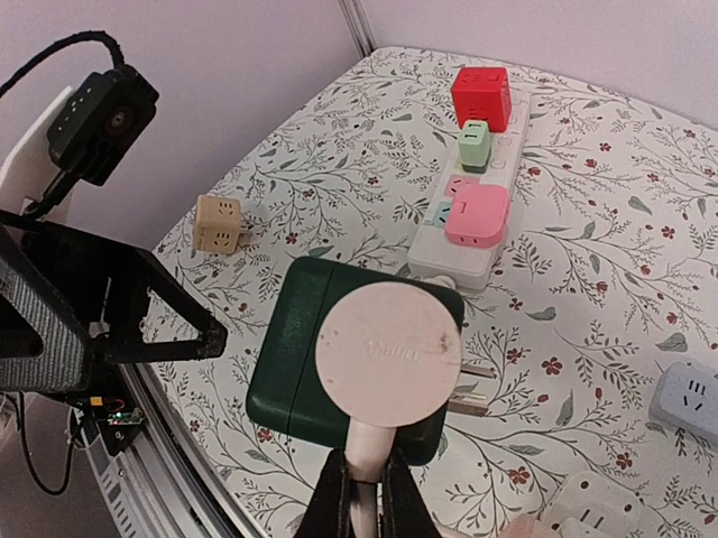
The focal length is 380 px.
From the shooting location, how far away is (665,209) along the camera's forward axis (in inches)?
12.76

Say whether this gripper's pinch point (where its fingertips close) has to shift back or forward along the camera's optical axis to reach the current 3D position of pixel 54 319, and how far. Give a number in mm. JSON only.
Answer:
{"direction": "back", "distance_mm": 17}

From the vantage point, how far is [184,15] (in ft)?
1.536

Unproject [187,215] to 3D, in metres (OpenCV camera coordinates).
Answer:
(-0.285, -0.086, 0.585)

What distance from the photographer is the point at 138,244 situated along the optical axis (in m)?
0.593

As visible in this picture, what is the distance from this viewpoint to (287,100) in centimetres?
68.7

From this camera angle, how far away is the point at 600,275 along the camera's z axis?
12.47 inches

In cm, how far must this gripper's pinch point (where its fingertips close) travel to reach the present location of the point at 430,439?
2.0

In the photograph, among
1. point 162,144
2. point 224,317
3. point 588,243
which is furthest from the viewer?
point 162,144

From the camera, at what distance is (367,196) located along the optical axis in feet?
1.538

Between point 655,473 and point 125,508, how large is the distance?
536 mm

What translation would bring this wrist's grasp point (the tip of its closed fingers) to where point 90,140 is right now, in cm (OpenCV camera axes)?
(-11.9, -10.8, 3.9)

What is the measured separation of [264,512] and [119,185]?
0.523m

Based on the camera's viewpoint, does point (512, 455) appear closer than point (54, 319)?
No

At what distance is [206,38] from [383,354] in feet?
2.092

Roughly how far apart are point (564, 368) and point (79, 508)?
596 mm

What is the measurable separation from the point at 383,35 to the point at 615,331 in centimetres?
70.1

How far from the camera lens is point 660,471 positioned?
20.8 cm

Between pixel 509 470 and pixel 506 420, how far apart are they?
0.042m

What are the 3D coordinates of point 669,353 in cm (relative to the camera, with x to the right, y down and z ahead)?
(27.1, 7.5, 25.4)

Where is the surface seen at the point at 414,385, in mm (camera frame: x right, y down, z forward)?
(13, 27, 86)

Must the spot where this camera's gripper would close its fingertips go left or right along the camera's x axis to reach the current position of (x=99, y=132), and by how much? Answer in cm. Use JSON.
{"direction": "left", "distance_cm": 11.6}

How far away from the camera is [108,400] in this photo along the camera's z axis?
39.0cm

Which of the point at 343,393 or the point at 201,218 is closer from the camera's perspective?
the point at 343,393

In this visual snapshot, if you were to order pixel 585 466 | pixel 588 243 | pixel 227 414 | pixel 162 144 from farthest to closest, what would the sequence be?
pixel 162 144 > pixel 227 414 > pixel 588 243 > pixel 585 466

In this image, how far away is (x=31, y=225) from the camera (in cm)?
13.1

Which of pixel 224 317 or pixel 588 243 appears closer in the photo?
pixel 588 243
